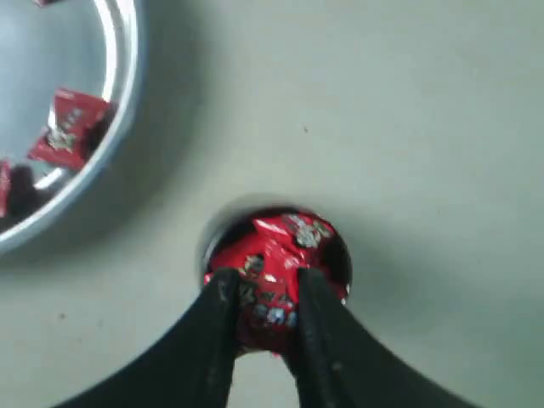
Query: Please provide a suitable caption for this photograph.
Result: A gripper reaches towards shiny red packets in a small round container.
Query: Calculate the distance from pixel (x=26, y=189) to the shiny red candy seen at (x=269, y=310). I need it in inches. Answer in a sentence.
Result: Pixel (x=26, y=189) and the shiny red candy seen at (x=269, y=310) are 7.5 inches apart.
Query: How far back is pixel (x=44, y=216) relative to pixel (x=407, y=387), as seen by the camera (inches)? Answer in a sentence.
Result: The extra depth of pixel (x=44, y=216) over pixel (x=407, y=387) is 5.5 inches.
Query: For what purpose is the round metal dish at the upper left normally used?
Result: Holding or serving food.
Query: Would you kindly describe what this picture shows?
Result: Viewed from above, a dark two-fingered gripper is positioned over a small round container of shiny red packets on a pale surface, with a round metal dish holding more red packets at the upper left.
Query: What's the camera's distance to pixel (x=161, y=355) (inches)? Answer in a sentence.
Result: The distance between the lens and pixel (x=161, y=355) is 2.7 inches.
